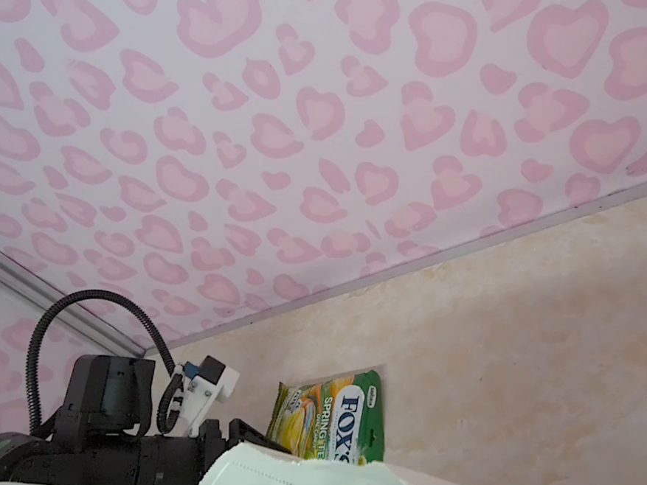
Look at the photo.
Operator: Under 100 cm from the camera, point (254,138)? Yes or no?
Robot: Yes.
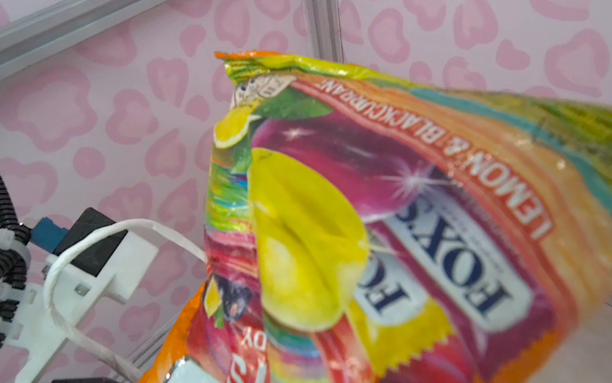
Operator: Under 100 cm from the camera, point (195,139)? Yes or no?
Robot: Yes.
